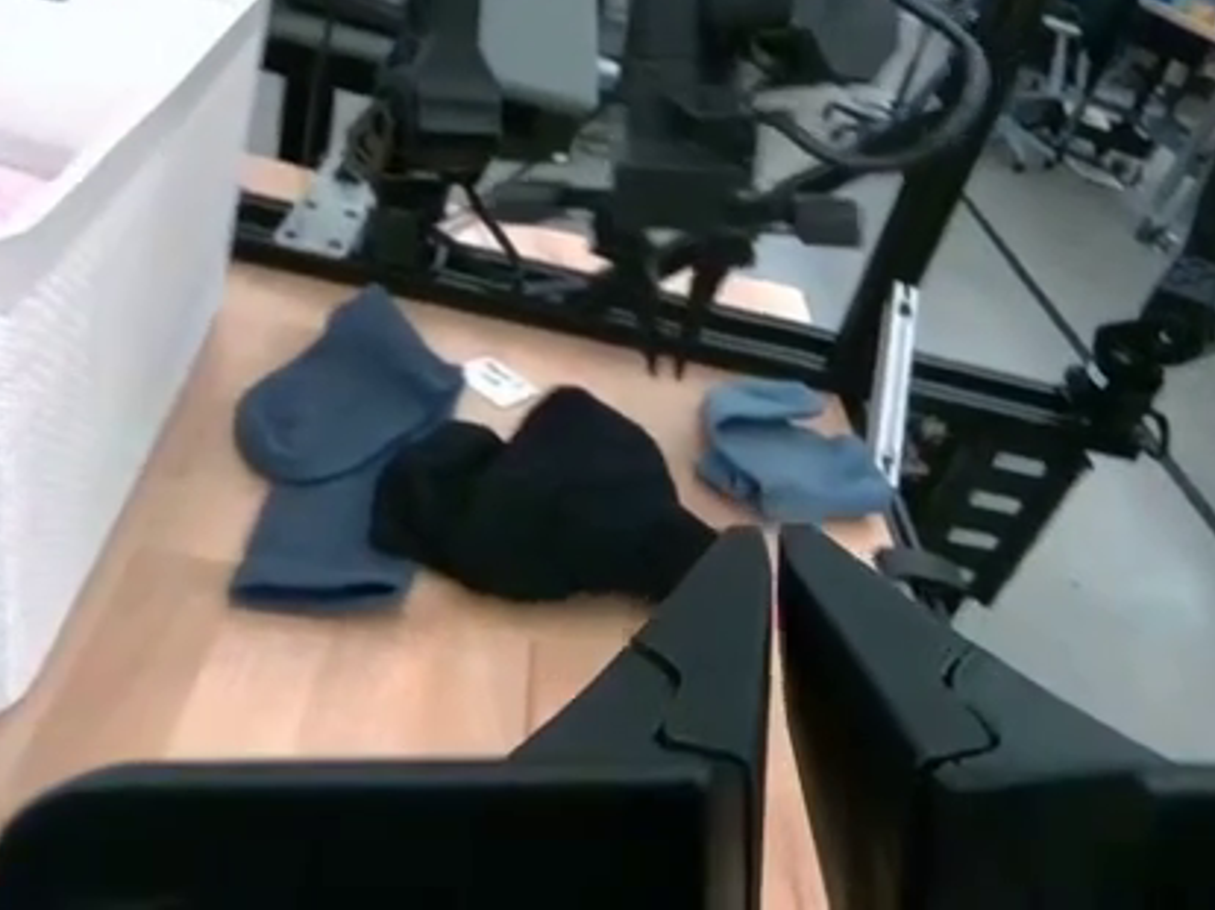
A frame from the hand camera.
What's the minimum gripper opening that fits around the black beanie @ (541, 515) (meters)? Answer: 0.161
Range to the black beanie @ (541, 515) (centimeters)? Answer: 48.7
